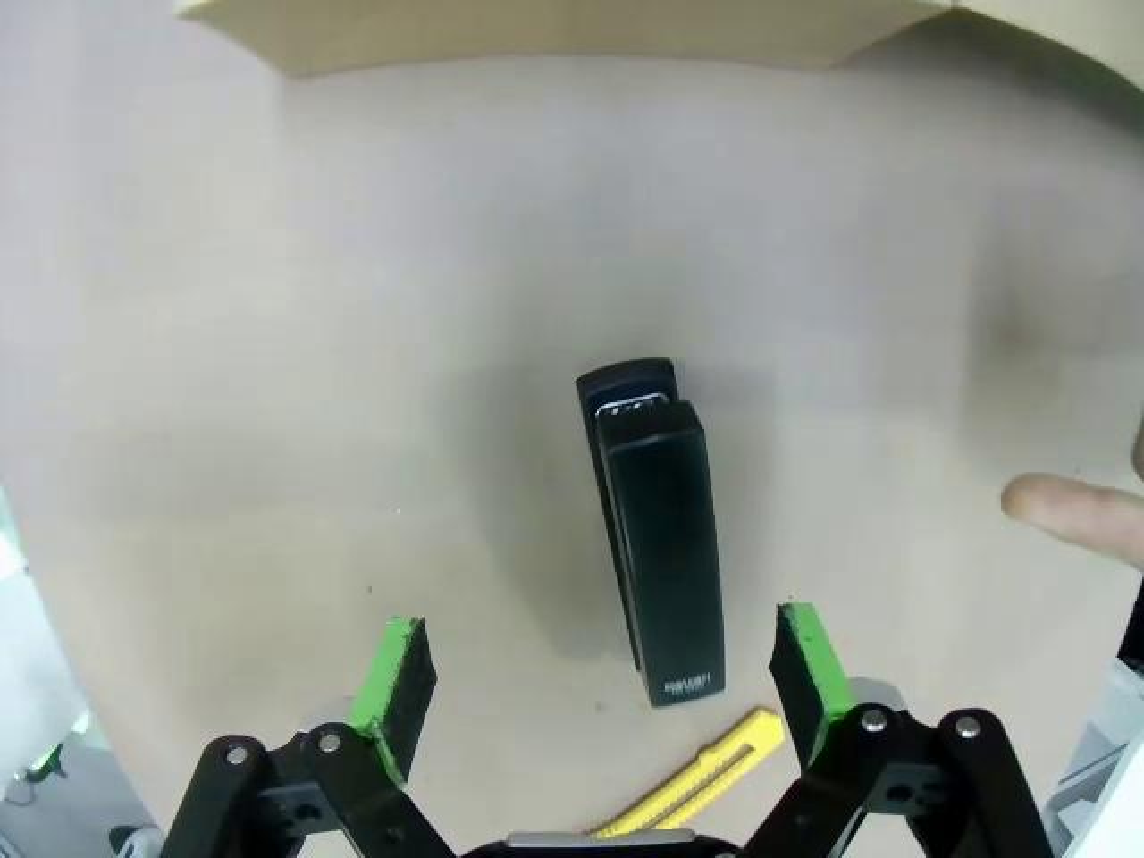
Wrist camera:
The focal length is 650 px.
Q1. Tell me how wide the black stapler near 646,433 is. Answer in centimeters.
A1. I'd put it at 3.1cm.

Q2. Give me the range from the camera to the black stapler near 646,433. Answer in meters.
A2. Around 0.174m.

